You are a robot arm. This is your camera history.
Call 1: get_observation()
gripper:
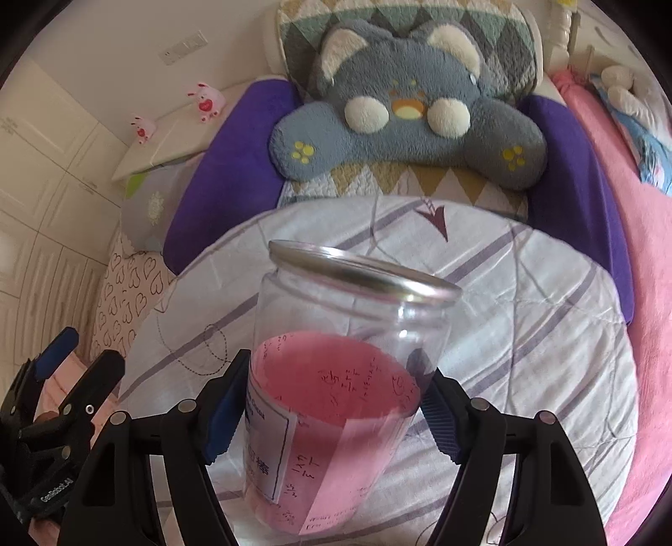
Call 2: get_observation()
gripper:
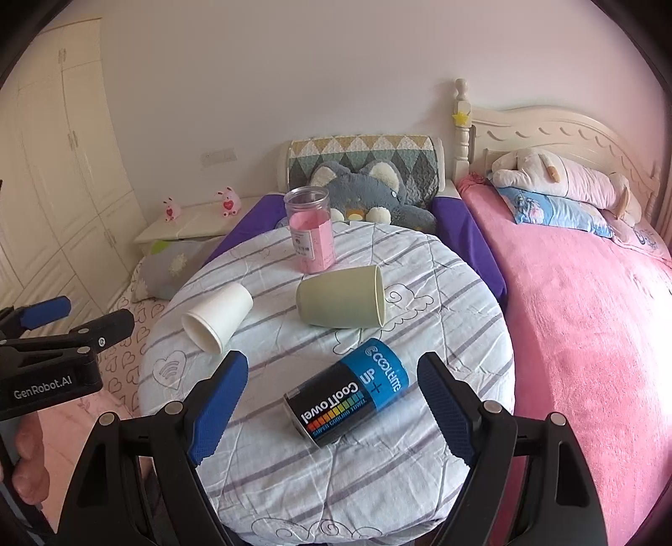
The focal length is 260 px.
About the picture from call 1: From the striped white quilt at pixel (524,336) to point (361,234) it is 5 inches.
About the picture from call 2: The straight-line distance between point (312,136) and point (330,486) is 53 inches.
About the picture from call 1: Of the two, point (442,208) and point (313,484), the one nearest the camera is point (313,484).
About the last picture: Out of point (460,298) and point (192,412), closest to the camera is point (192,412).
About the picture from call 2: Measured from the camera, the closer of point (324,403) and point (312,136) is point (324,403).
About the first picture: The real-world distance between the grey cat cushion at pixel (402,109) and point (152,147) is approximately 43 inches.
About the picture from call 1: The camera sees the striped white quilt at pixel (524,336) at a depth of 5 inches.
